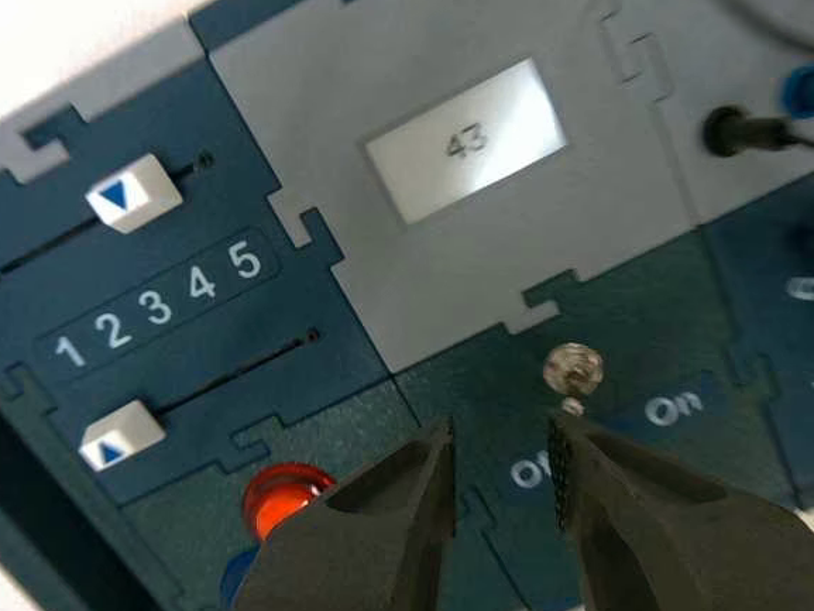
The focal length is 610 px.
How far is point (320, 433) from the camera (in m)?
0.188
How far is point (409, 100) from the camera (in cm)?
16.1
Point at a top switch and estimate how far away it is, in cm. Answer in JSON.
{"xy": [133, 195], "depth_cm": 15.0}
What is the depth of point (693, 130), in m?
0.166
